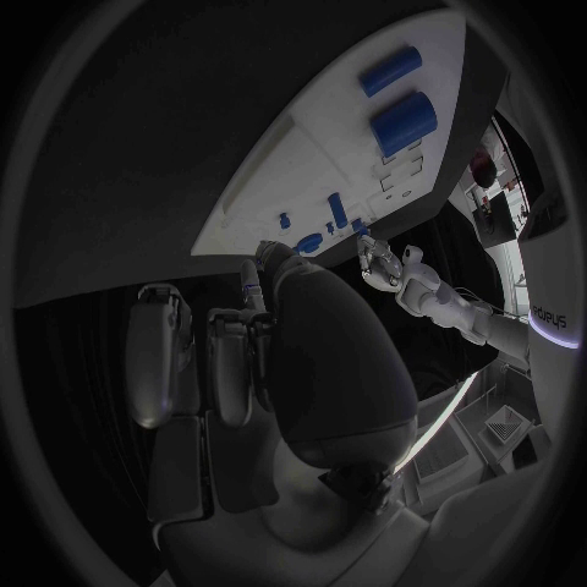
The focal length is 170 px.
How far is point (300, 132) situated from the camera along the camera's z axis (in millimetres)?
107

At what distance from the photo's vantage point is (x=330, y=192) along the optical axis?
0.196 m

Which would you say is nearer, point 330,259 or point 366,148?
point 366,148

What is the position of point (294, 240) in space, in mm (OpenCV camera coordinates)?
(10, -90, 341)

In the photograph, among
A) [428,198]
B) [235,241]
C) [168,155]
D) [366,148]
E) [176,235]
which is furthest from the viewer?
[428,198]

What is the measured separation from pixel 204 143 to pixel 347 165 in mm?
161

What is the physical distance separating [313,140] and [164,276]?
31.3 cm

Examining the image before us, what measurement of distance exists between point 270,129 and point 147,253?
217 mm

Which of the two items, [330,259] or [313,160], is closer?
[313,160]

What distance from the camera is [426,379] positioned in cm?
85.5

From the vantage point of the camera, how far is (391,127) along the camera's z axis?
10.3cm

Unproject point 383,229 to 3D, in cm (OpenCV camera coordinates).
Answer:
(32.5, -17.7, 49.9)

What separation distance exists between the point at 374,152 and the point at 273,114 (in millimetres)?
132

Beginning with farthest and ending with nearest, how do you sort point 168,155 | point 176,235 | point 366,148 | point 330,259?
point 330,259
point 176,235
point 366,148
point 168,155

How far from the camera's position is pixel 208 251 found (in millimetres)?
250

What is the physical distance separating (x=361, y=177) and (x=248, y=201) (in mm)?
163

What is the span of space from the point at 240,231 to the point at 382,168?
213mm

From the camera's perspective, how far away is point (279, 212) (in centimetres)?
20.2

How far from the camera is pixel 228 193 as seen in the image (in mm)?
155

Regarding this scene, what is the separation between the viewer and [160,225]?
0.516 ft

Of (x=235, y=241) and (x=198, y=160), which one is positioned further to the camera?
(x=235, y=241)

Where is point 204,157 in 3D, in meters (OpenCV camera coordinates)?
(-0.075, -0.097, 0.115)

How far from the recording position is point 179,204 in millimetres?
146
